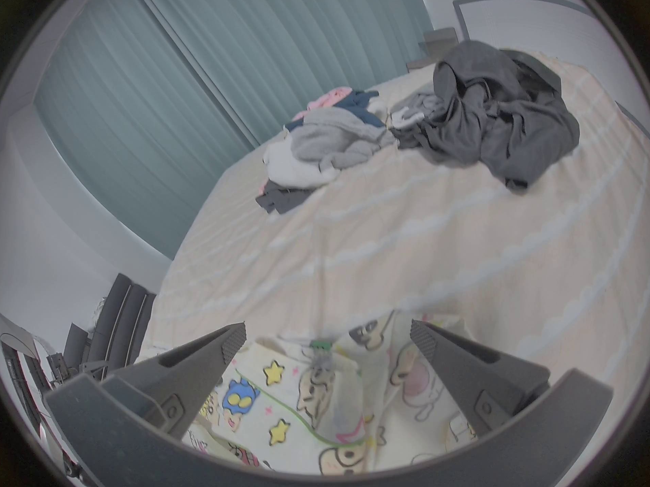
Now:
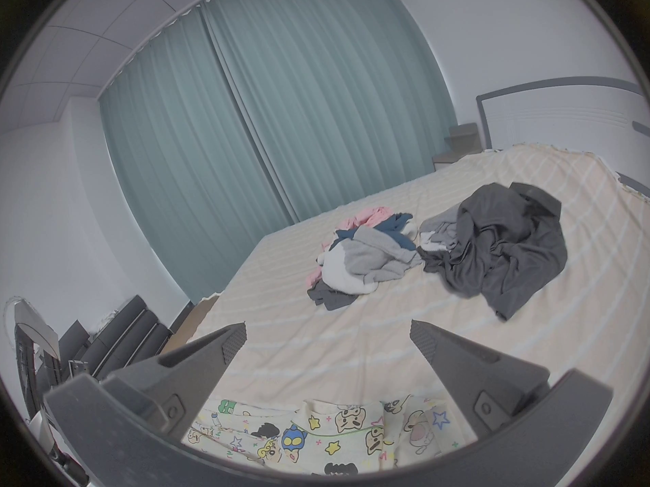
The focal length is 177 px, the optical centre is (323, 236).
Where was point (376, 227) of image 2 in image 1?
[331, 106]
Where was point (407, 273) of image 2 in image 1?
[377, 154]
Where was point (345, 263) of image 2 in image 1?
[292, 148]
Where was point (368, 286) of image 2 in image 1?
[326, 174]
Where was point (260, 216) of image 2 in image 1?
[217, 151]
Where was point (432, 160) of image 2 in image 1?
[406, 66]
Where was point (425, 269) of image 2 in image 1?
[400, 147]
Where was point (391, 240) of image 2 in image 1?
[351, 114]
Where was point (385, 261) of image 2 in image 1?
[346, 144]
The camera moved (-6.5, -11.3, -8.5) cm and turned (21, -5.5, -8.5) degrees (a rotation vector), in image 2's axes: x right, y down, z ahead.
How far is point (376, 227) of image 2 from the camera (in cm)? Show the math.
Same point in image 1: (331, 106)
Lens distortion: too large to triangulate
Depth ~ 50.0 cm
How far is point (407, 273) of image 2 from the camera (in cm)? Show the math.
Same point in image 1: (377, 154)
Lens distortion: too large to triangulate
Depth ~ 42.2 cm
